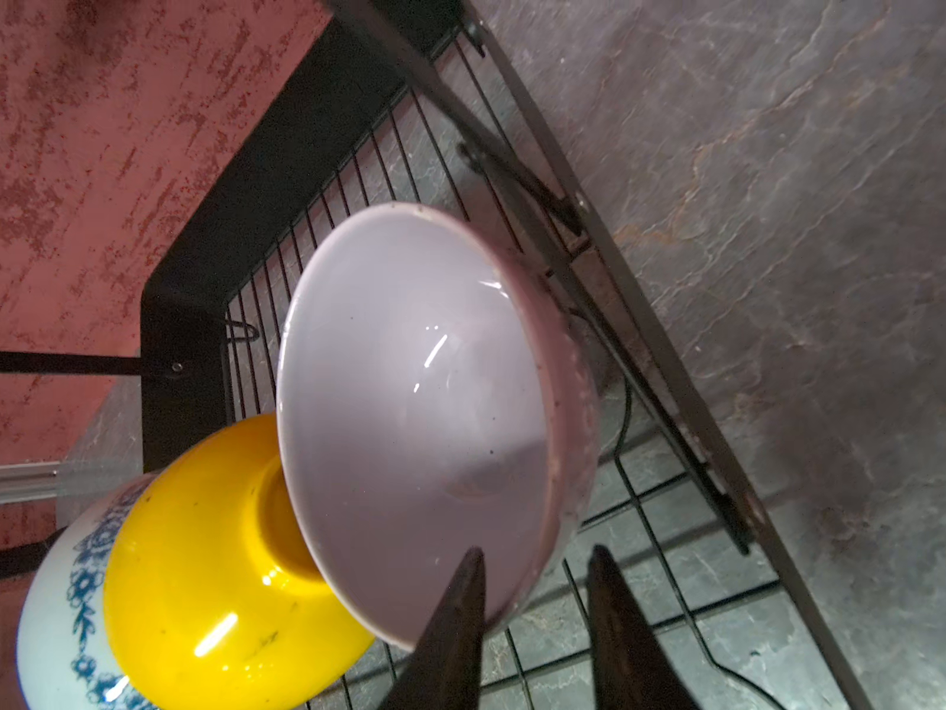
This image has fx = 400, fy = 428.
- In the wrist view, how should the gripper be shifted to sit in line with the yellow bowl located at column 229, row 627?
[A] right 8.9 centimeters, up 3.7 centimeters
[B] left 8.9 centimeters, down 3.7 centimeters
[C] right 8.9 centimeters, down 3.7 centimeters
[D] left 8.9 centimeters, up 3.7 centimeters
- B
